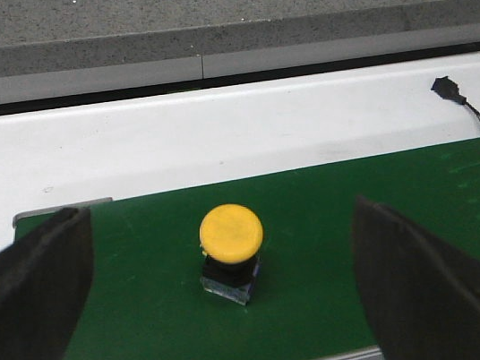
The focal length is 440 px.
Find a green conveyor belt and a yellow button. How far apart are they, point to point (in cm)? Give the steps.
Green conveyor belt: at (149, 315), depth: about 30.2 cm
Yellow button: at (230, 228), depth: about 26.5 cm
Difference in the image plane: about 8.7 cm
Depth difference = 30.2 - 26.5 = 3.7 cm
Straight-line distance = sqrt(difference in the image plane^2 + depth difference^2) = sqrt(8.7^2 + 3.7^2) = 9.5 cm
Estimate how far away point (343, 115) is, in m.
0.515
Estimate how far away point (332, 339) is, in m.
0.291
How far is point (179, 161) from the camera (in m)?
0.472
